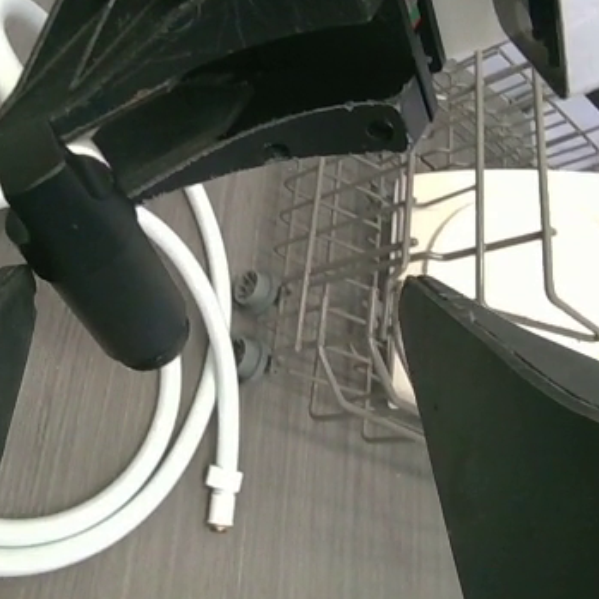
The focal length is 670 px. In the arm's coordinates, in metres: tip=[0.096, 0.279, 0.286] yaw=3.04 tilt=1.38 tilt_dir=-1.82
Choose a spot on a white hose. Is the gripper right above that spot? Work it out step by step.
White hose: pixel (57, 541)
Where the gripper would land: (183, 304)
Gap right in the image ≈ 0.090 m (measured in the arm's xy plane; from this camera angle, the point appears left of the landing spot)
Gap up in the image ≈ -0.053 m
Image right, in the arm's axes = (cos(yaw), sin(yaw)) = (cos(3.04), sin(3.04)) = (-0.995, 0.101)
Image up, in the arm's axes = (-sin(yaw), cos(yaw)) = (-0.101, -0.995)
Move = gap right * image right + gap up * image up = 0.090 * (-0.995, 0.101) + (-0.053) * (-0.101, -0.995) = (-0.084, 0.062) m
Goal = tip + move = (0.096, 0.279) + (-0.084, 0.062) = (0.012, 0.341) m
Distance to move = sqrt((-0.084)^2 + 0.062^2) = 0.104 m
Lined up (within 0.02 m)? 0.104 >= 0.02, so no
